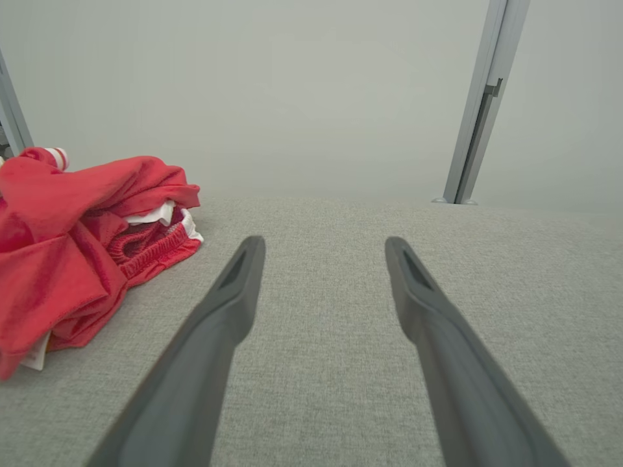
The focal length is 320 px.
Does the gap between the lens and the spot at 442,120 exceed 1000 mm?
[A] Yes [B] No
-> B
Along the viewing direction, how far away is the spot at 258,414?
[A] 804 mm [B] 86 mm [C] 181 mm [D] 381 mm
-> C
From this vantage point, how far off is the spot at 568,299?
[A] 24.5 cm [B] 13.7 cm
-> A
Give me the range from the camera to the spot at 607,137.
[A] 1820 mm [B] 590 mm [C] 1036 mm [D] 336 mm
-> B
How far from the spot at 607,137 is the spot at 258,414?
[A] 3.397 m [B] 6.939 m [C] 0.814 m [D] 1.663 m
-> C
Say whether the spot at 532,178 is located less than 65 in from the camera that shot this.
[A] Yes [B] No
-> A
